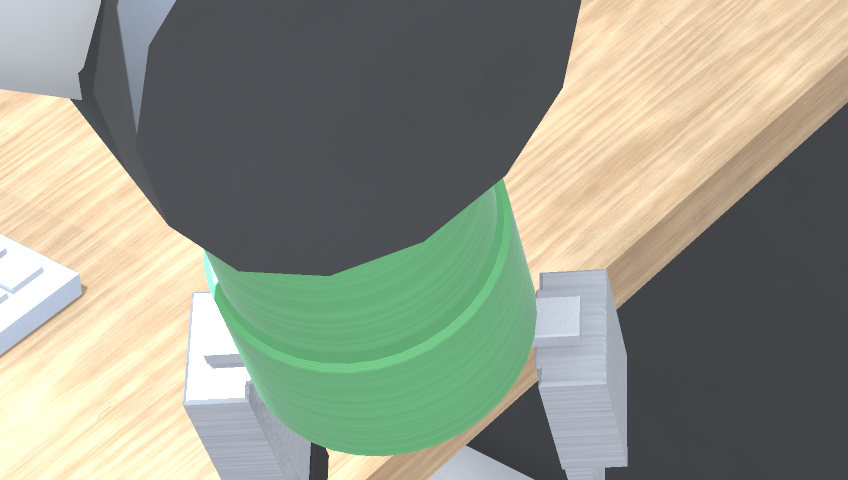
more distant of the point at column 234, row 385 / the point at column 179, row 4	the point at column 234, row 385
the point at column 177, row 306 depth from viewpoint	1.157 m
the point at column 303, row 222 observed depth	0.636 m
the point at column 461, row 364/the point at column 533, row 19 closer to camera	the point at column 533, row 19
